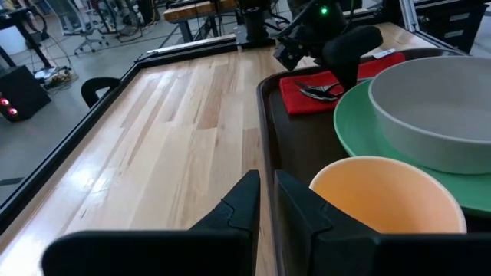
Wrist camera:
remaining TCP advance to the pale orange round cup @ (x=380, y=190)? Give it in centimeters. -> 6.6 centimeters forward.
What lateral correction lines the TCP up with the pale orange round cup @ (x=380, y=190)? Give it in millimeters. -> My estimate is 91 millimeters right.
